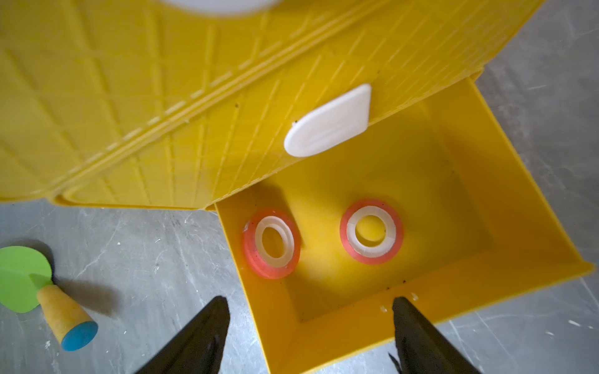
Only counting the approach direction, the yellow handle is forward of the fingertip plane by 6 centimeters.
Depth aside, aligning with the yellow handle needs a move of 22 centimeters to the left and 11 centimeters down.
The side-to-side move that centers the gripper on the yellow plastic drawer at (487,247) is 14 centimeters to the right.
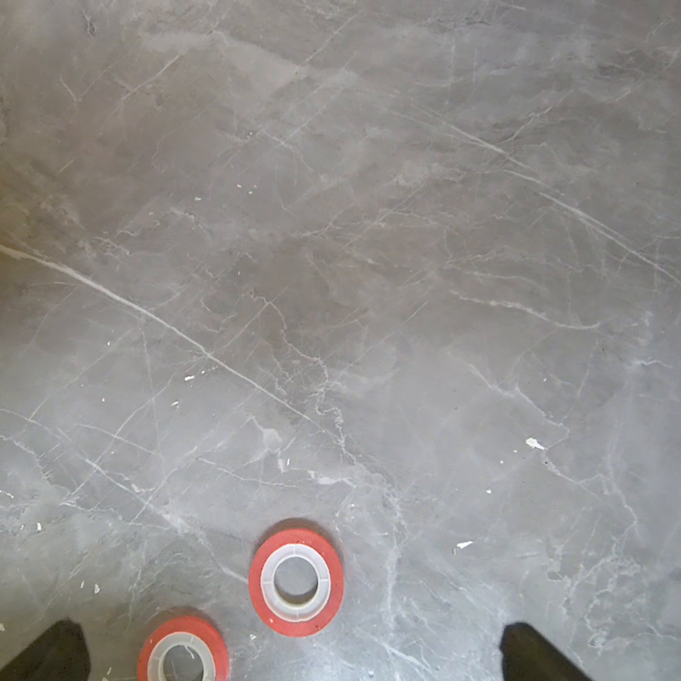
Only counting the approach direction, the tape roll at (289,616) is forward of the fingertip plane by 11 centimeters.
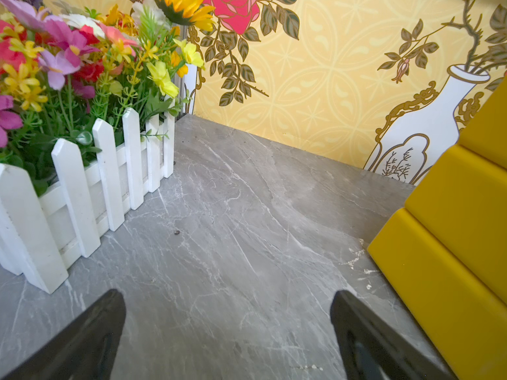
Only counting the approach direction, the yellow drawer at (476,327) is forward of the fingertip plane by 5 centimeters.
